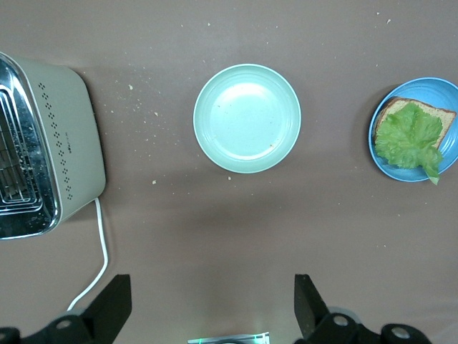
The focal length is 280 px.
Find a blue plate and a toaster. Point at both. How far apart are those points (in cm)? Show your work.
Blue plate: at (438, 92), depth ≈ 52.6 cm
Toaster: at (51, 160), depth ≈ 36.9 cm
Gap in the image plane ≈ 65.1 cm
Depth gap = 52.6 − 36.9 = 15.7 cm
Distance = √(gap in the image plane² + depth gap²) = √(65.1² + 15.7²) = 67.0 cm
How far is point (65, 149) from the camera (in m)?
0.400
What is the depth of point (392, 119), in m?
0.510
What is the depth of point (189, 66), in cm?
50.4
